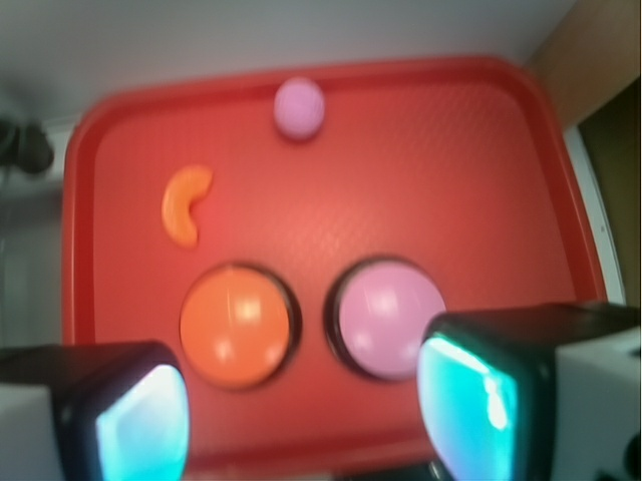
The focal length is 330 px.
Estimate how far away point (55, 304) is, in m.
0.264
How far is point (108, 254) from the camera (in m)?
0.254
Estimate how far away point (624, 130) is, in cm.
24.7
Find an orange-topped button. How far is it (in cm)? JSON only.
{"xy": [237, 318], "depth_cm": 22.5}
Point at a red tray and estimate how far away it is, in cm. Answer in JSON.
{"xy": [435, 165], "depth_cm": 26.9}
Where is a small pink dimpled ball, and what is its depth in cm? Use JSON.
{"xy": [299, 104], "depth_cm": 24.7}
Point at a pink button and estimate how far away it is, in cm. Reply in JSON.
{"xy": [388, 301], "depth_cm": 22.9}
